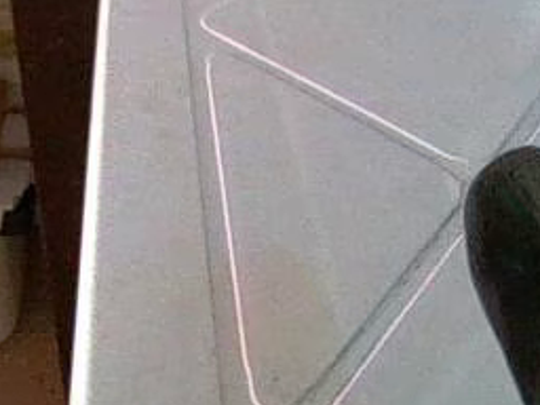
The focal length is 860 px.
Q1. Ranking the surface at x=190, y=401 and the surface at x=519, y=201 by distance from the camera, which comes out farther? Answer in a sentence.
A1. The surface at x=190, y=401 lies farther out.

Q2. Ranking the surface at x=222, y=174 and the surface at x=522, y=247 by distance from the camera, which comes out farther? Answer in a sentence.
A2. The surface at x=222, y=174 lies farther out.

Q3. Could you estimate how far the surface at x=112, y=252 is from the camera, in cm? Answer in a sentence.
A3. It's about 18.9 cm away.

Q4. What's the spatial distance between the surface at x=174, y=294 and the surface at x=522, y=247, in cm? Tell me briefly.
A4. Looks like 10.0 cm.

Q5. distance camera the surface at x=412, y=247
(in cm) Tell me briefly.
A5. 19.4 cm or so.

